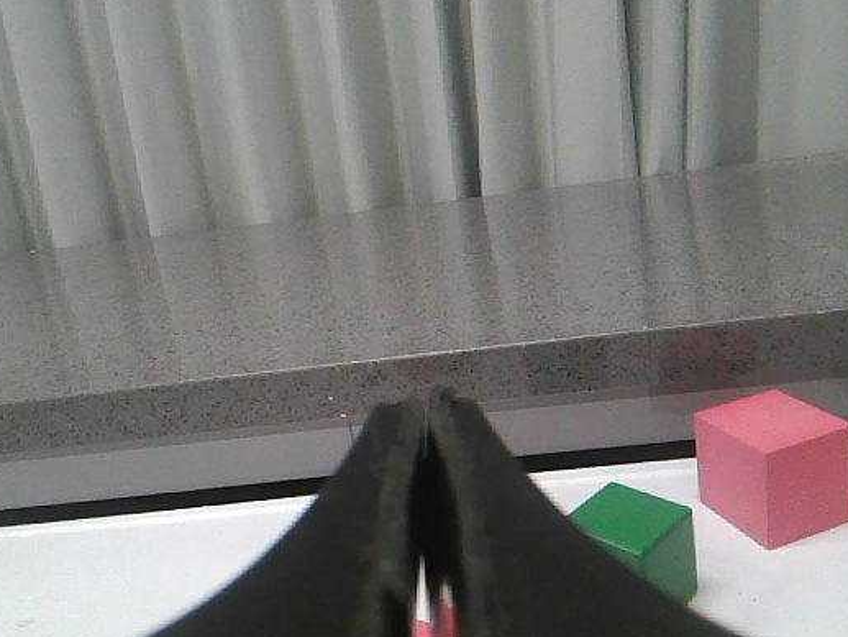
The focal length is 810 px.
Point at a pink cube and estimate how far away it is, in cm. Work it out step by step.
Position in the image: (776, 455)
Edges: (771, 391), (783, 545)
Span in pixels = sqrt((783 - 771)^2 + (545 - 391)^2) = 154 px
Physical span ≈ 9.0 cm
Depth = focal length * physical span / span in pixels = 810 * 9.0 / 154 = 47.3 cm
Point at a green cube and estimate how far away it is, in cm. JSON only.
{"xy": [645, 529], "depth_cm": 39.8}
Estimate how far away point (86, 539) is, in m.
0.56
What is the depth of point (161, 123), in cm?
114.9
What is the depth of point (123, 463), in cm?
58.3
